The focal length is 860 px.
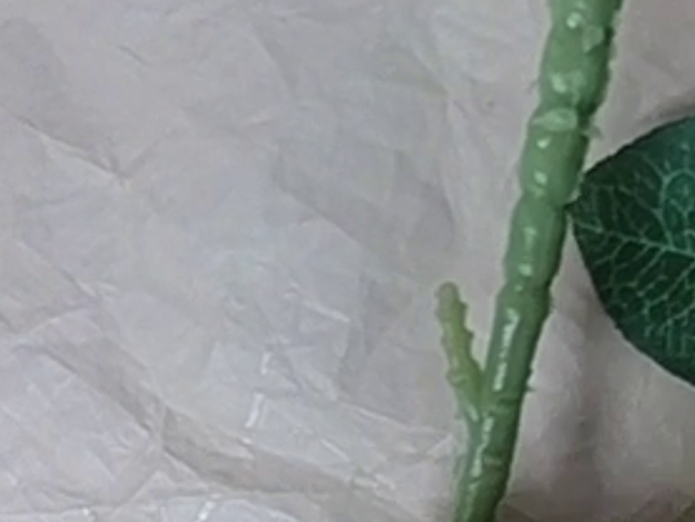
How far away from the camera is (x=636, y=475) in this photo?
0.096 m

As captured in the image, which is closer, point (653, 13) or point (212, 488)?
point (653, 13)

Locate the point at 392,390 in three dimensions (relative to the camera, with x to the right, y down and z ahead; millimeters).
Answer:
(6, 17, 111)

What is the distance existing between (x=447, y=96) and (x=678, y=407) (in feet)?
0.160

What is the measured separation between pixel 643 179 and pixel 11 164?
0.107 metres

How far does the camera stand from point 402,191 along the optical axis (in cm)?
11.1

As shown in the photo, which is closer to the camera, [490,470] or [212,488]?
[490,470]

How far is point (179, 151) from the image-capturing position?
0.126 m

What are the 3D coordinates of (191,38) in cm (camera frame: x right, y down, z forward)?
(-2.4, -3.3, 12.7)

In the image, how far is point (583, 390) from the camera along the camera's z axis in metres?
0.100

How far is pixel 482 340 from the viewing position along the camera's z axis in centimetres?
10.6

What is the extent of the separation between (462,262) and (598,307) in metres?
0.018

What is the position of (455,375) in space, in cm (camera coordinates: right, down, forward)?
(1.3, 1.4, 10.4)

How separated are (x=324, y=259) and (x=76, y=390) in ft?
0.159

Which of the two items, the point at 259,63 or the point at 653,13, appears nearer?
the point at 653,13

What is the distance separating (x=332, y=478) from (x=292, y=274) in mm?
28

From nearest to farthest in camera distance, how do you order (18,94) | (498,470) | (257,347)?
1. (498,470)
2. (257,347)
3. (18,94)

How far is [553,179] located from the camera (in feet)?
0.282

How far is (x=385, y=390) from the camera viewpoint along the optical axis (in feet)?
0.364

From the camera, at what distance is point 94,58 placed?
135 mm

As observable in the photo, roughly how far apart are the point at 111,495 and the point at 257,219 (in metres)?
0.050

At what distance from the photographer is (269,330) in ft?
0.388

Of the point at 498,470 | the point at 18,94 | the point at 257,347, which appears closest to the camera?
the point at 498,470
